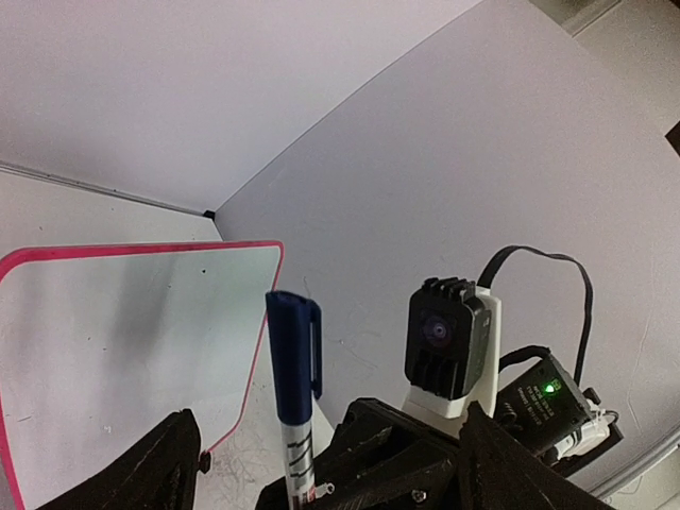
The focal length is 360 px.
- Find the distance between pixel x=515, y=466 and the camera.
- I'd say 63 mm.
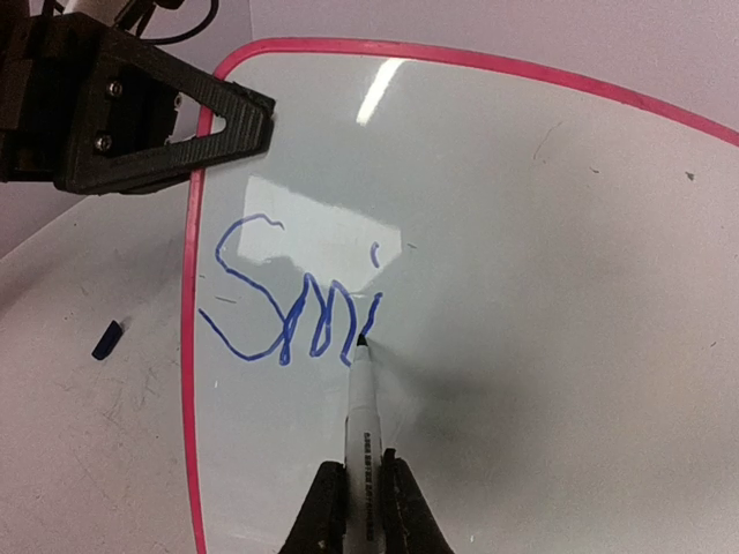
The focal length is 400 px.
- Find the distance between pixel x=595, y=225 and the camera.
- I'd say 121 mm.
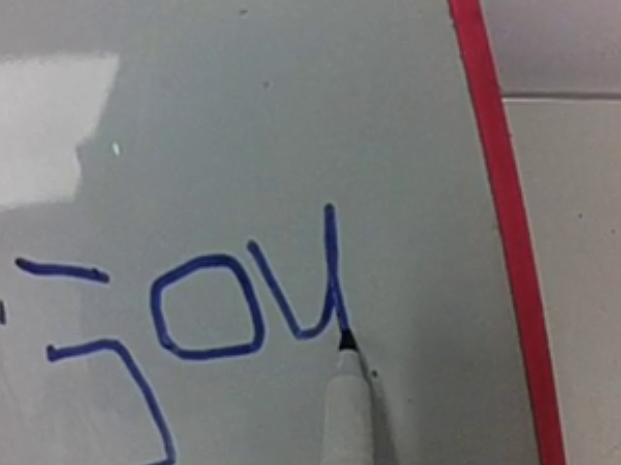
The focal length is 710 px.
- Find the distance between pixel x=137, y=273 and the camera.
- I'd say 130 mm.
